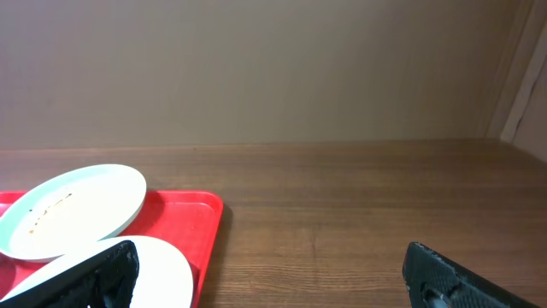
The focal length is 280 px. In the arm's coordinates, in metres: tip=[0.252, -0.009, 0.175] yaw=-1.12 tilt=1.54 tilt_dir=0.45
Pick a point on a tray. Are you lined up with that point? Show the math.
Tray: at (177, 218)
Spot straight below the gripper: below the image
Gap right in the image ≈ -0.139 m
Gap up in the image ≈ 0.242 m
Image right, in the arm's axes = (cos(yaw), sin(yaw)) = (cos(-1.12), sin(-1.12)) = (0.436, -0.900)
Image up, in the arm's axes = (-sin(yaw), cos(yaw)) = (0.900, 0.436)
Move = gap right × image right + gap up × image up = -0.139 × (0.436, -0.900) + 0.242 × (0.900, 0.436) = (0.157, 0.231) m
Goal = tip + move = (0.252, -0.009) + (0.157, 0.231) = (0.409, 0.222) m
Distance to move = √(0.157² + 0.231²) = 0.279 m
Lined up (within 0.02 m)? 0.279 ≥ 0.02, so no
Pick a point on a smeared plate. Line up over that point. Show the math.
Smeared plate: at (77, 210)
Spot straight below the gripper: below the image
Gap right in the image ≈ -0.292 m
Gap up in the image ≈ 0.253 m
Image right, in the arm's axes = (cos(yaw), sin(yaw)) = (cos(-1.12), sin(-1.12)) = (0.436, -0.900)
Image up, in the arm's axes = (-sin(yaw), cos(yaw)) = (0.900, 0.436)
Move = gap right × image right + gap up × image up = -0.292 × (0.436, -0.900) + 0.253 × (0.900, 0.436) = (0.100, 0.373) m
Goal = tip + move = (0.252, -0.009) + (0.100, 0.373) = (0.352, 0.364) m
Distance to move = √(0.100² + 0.373²) = 0.386 m
Lined up before the move (within 0.02 m)? 0.386 ≥ 0.02, so no
